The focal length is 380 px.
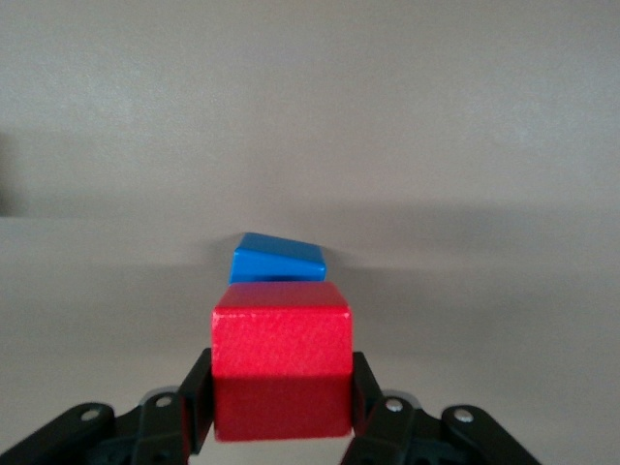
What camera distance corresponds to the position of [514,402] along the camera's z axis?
25.8 cm

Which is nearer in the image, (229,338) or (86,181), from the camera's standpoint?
(229,338)

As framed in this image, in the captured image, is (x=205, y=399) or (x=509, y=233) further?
(x=509, y=233)

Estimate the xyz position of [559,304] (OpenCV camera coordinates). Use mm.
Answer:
(165, 47, 249)

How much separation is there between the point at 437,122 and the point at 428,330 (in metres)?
0.134

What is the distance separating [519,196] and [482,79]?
0.076m

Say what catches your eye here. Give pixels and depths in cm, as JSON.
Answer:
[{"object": "blue cube", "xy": [278, 259], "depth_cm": 19.9}]

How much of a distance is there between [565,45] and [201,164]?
0.230 m

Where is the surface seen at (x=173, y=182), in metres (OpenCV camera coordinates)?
(-0.085, -0.031, 0.229)

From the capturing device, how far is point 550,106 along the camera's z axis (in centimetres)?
22.8

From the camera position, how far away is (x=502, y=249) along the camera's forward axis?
241 millimetres

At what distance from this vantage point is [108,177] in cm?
22.7

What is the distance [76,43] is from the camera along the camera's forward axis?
21.4 centimetres

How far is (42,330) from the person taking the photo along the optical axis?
0.242m

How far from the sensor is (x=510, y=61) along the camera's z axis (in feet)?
0.730

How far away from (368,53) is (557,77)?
0.116 metres

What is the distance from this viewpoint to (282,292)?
0.549 feet

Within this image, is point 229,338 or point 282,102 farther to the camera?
point 282,102
